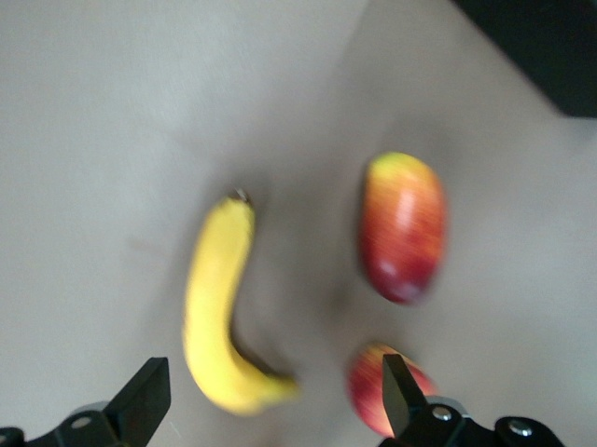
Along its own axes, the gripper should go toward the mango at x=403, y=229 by 0.084m to the right and 0.052m up.
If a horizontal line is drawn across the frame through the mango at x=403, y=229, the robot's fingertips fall below it.
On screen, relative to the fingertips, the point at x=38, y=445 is lower.
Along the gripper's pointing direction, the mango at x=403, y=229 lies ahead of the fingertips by 0.103m.
